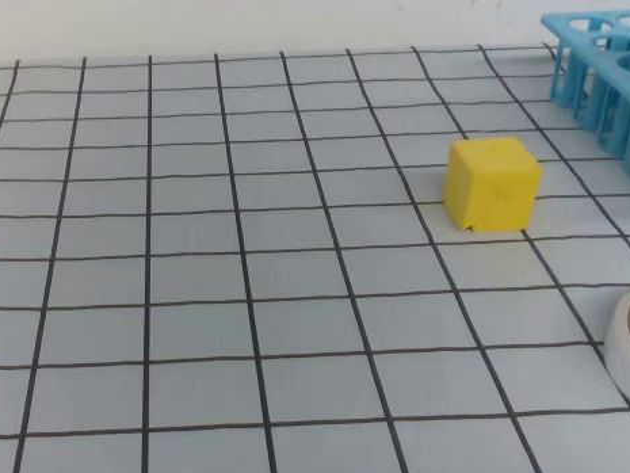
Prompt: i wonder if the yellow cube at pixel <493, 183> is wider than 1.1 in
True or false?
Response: true

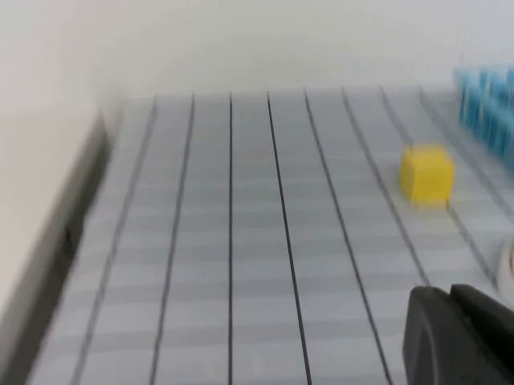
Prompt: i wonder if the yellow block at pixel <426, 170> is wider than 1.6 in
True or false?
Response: true

